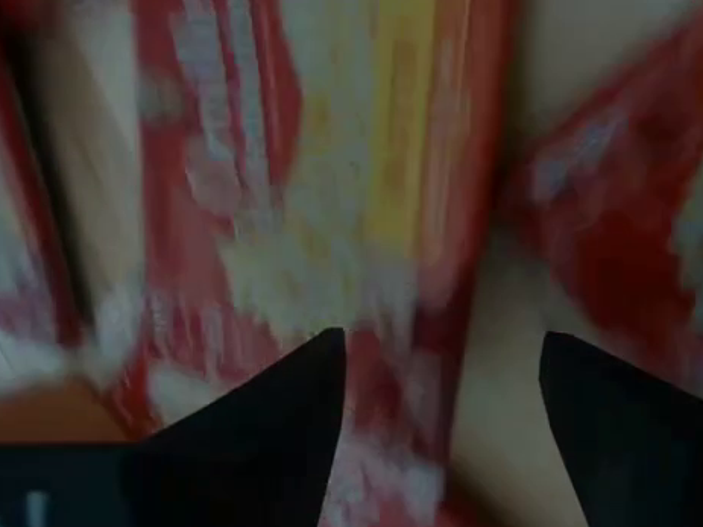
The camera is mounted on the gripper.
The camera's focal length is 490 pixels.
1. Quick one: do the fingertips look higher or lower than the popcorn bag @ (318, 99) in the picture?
lower
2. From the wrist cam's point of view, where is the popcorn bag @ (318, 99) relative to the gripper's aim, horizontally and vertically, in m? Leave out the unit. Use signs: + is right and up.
(-0.033, +0.053)
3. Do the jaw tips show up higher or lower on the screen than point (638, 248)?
lower
